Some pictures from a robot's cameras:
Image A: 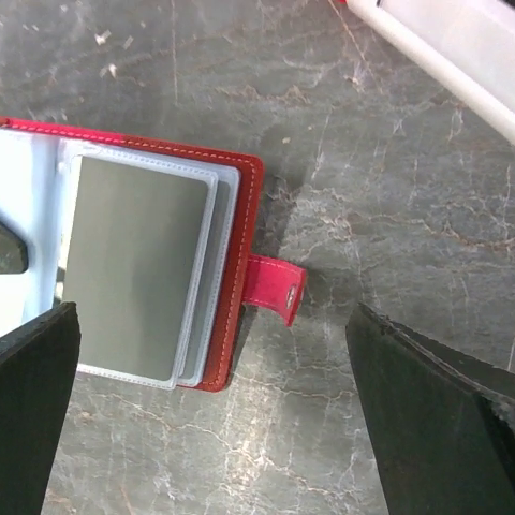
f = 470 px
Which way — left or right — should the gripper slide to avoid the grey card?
right

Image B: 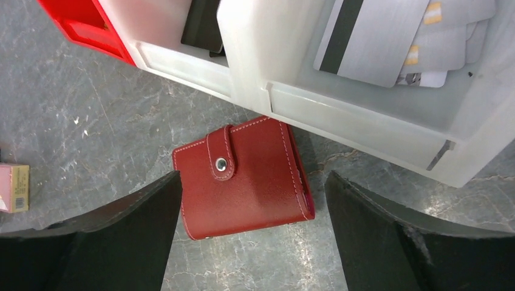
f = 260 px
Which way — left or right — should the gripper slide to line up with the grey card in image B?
right

